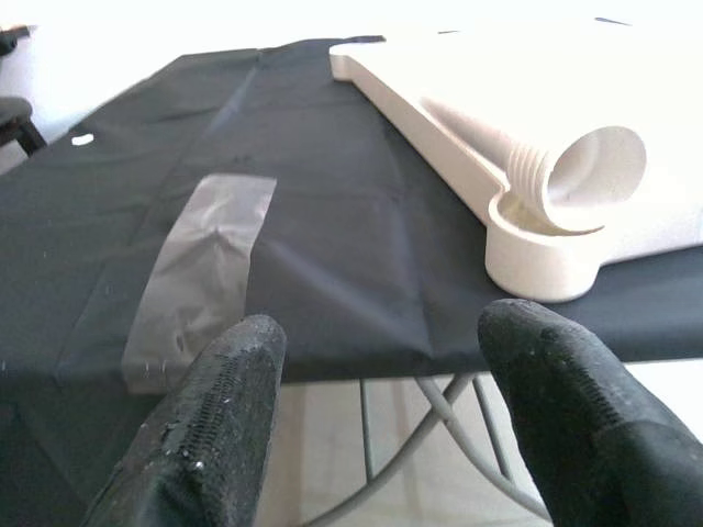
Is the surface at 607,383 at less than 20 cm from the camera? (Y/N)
Y

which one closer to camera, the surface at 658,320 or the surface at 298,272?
the surface at 658,320

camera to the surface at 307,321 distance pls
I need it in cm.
25.1 cm

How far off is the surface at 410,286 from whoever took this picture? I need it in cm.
26.4 cm

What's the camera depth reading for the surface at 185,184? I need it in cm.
39.9 cm

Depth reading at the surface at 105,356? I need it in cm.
24.6 cm

